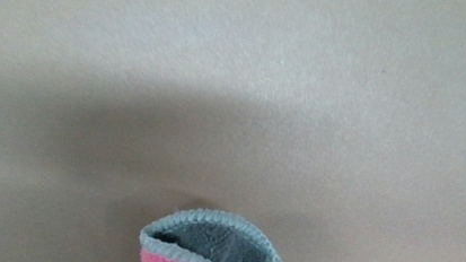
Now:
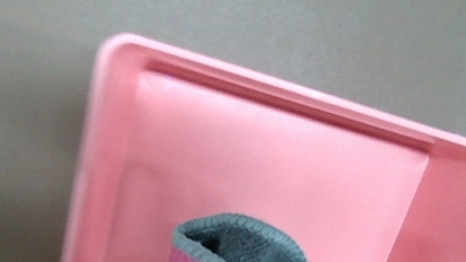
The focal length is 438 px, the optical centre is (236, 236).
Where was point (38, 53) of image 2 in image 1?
out of view
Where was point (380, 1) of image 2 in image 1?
out of view
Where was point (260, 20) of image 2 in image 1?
out of view
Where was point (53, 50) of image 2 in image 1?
out of view
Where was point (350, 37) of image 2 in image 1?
out of view
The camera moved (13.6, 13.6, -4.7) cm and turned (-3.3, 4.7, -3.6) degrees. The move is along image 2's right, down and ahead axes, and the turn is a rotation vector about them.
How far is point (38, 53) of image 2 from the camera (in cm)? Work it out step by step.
Match in image 1: out of view, so can't triangulate
Depth by eye ≈ 27.4 cm
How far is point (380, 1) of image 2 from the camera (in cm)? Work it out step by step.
Match in image 1: out of view, so can't triangulate
Depth by eye ≈ 29.2 cm
